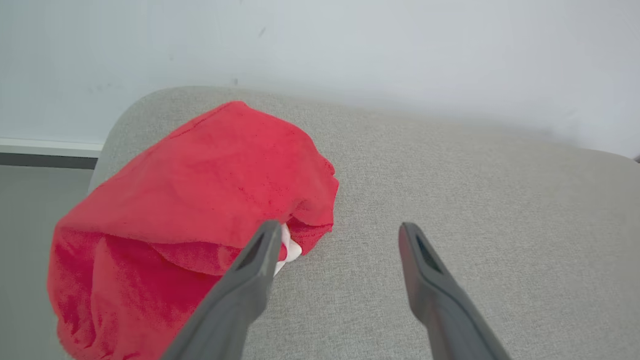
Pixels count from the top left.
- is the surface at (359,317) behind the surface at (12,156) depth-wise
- No
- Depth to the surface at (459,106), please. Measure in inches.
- It's about 21.9 inches away.
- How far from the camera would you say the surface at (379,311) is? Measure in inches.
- 9.2 inches or so.
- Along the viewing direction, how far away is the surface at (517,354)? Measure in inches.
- Approximately 9.0 inches.
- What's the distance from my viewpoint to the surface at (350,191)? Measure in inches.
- Roughly 11.9 inches.
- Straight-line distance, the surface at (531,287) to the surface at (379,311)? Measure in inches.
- It comes to 6.7 inches.
